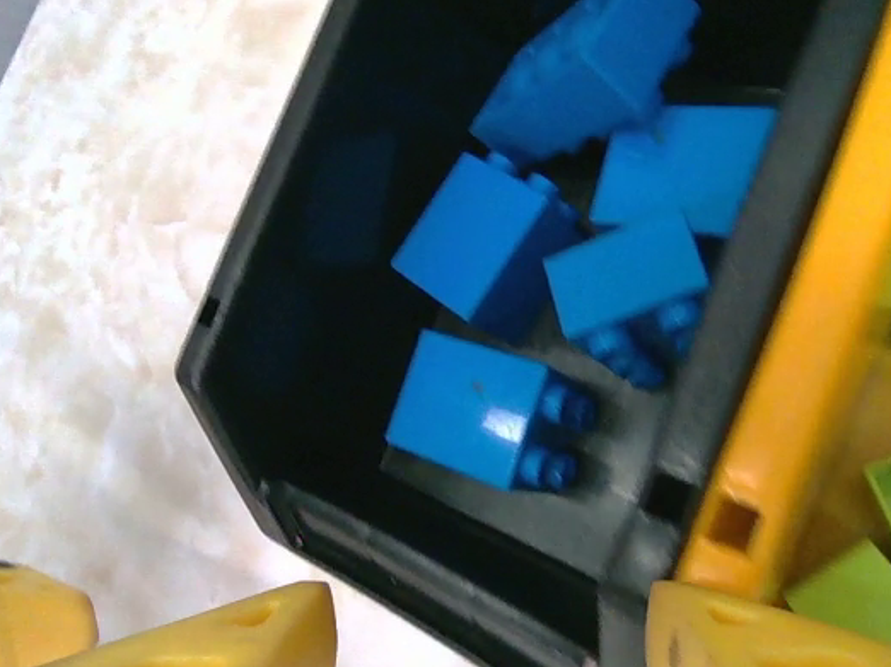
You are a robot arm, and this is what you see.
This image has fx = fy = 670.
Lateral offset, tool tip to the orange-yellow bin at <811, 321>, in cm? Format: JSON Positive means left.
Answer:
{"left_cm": -4.5}
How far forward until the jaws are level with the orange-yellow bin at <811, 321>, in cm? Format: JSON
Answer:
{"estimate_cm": 1.9}
